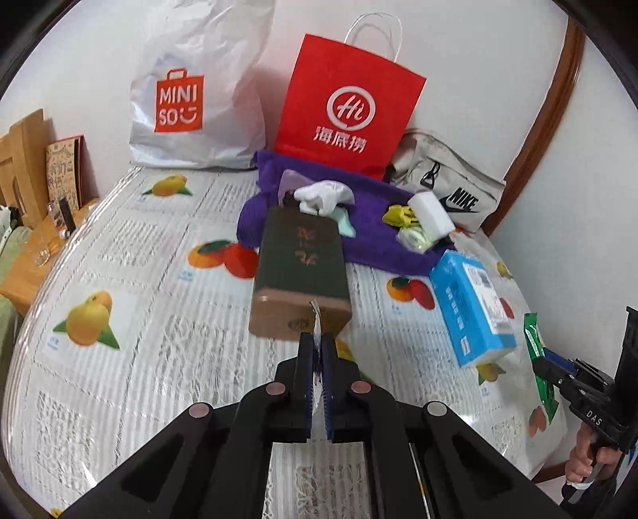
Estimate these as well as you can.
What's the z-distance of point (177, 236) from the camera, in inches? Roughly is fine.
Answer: 10 in
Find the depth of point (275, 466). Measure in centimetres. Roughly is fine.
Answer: 15 cm
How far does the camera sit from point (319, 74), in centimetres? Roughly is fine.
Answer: 30 cm
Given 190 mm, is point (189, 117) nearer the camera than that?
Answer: No
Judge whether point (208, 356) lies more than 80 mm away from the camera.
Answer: Yes
